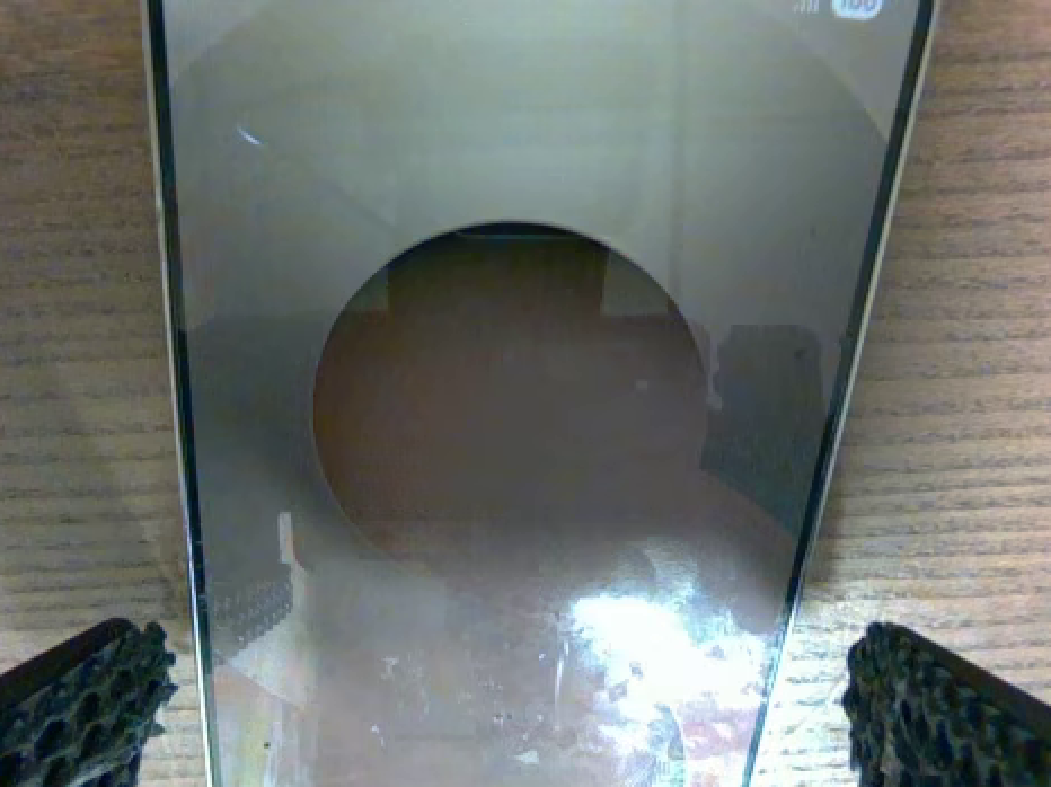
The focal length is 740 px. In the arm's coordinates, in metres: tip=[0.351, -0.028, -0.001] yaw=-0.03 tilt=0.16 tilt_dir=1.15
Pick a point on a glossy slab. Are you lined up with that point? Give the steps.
Glossy slab: at (526, 452)
Where the gripper would land: (498, 627)
Gap right in the picture ≈ 0.003 m
Gap up in the picture ≈ 0.026 m
Picture right, in the arm's axes = (cos(yaw), sin(yaw)) = (cos(-0.03), sin(-0.03)) = (1.000, -0.030)
Picture up, in the arm's axes = (-sin(yaw), cos(yaw)) = (0.030, 1.000)
Move = gap right * picture right + gap up * picture up = 0.003 * (1.000, -0.030) + 0.026 * (0.030, 1.000) = (0.004, 0.026) m
Goal = tip + move = (0.351, -0.028) + (0.004, 0.026) = (0.355, -0.002) m
Length of the move = sqrt(0.004^2 + 0.026^2) = 0.026 m
Lined up (within 0.02 m)? 0.026 >= 0.02, so no
